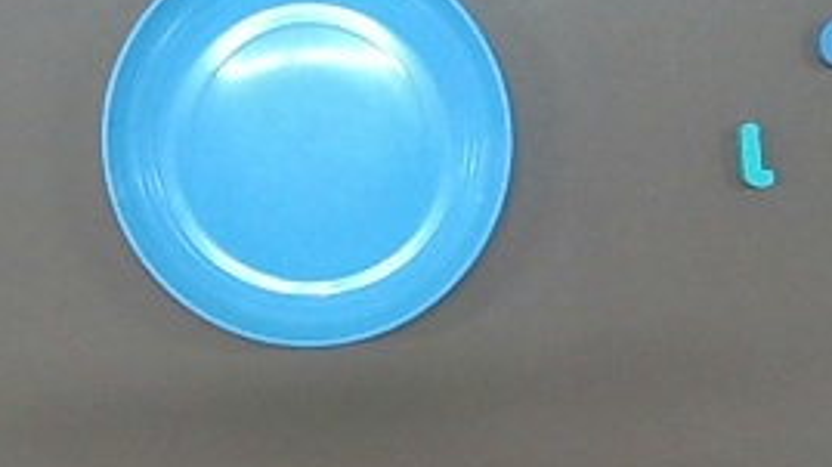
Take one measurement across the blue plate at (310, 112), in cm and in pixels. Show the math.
True size ≈ 19.7 cm
Edge pixels: (103, 140), (511, 140)
Size in pixels = 511 - 103 = 408 px
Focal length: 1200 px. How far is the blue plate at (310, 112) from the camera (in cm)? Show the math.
Distance = focal length · true size / size in pixels = 1200 · 19.7 / 408 = 57.9 cm
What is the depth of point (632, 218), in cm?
60.4
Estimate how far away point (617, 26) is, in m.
0.591
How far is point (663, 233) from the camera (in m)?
0.605
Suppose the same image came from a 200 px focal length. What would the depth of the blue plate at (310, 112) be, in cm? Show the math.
Distance = focal length · true size / size in pixels = 200 · 19.7 / 408 = 9.7 cm
